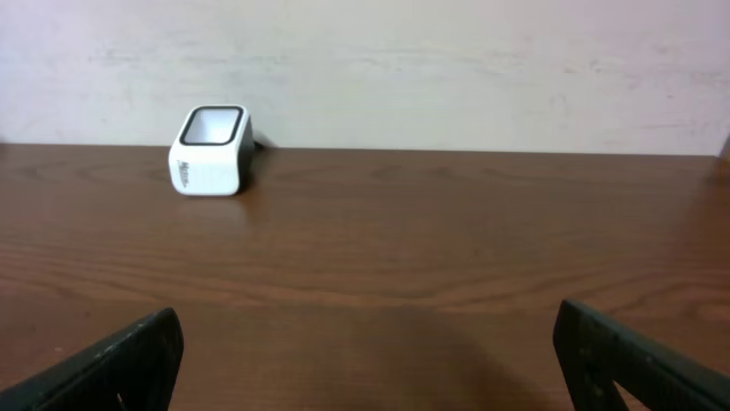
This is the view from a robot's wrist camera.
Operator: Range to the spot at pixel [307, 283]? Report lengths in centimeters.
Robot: 34.6 centimeters.
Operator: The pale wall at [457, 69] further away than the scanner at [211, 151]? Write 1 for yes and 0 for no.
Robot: 1
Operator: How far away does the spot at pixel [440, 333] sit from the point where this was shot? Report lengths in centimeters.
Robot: 29.7 centimeters.
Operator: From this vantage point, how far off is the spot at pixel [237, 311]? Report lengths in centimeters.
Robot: 31.6 centimeters.
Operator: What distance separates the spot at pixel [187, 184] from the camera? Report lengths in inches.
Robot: 18.4 inches.
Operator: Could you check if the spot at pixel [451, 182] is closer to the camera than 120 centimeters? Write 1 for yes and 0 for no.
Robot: 1
